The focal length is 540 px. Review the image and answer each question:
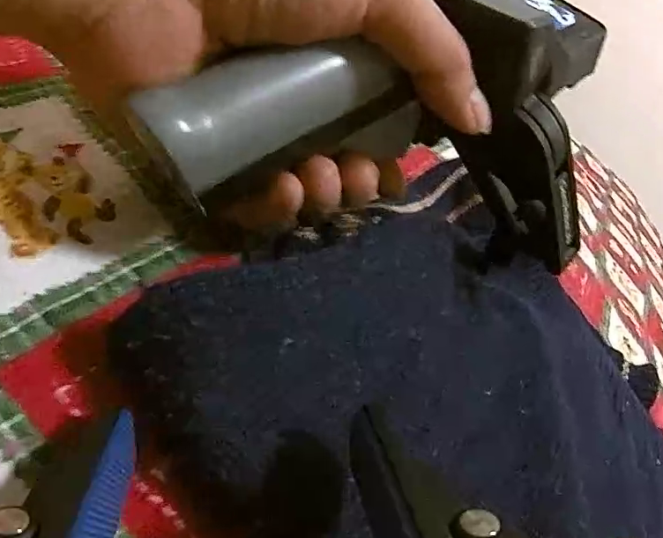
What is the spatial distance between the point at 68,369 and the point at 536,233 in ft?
0.530

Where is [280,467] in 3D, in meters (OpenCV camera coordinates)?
(-0.011, 0.047, 0.122)

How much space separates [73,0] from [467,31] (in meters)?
0.100

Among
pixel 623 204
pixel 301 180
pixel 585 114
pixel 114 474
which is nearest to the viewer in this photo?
pixel 114 474

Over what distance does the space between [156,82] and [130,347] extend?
0.064m

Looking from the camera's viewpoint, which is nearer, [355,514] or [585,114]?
[355,514]

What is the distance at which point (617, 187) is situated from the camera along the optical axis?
43.37 inches

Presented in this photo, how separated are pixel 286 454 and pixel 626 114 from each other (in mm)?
1707

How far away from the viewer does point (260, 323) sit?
0.467 feet

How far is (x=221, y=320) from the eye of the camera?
136 millimetres

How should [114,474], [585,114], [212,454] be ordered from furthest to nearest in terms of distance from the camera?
[585,114], [212,454], [114,474]

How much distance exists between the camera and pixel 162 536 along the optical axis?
0.112 metres

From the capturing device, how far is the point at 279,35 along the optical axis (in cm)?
12.1

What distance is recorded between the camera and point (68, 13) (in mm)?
93

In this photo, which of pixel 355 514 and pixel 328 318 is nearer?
pixel 355 514

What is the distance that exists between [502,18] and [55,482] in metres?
0.147

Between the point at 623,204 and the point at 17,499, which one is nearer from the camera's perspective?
the point at 17,499

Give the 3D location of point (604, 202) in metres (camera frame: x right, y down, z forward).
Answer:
(0.472, -0.113, 0.839)

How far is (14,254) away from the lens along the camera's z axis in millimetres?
135

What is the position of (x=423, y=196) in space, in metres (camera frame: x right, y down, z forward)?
(0.048, -0.037, 0.275)

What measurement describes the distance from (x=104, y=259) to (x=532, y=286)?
19.2 centimetres

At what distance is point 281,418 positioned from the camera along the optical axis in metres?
0.129

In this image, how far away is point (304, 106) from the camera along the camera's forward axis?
0.124 metres
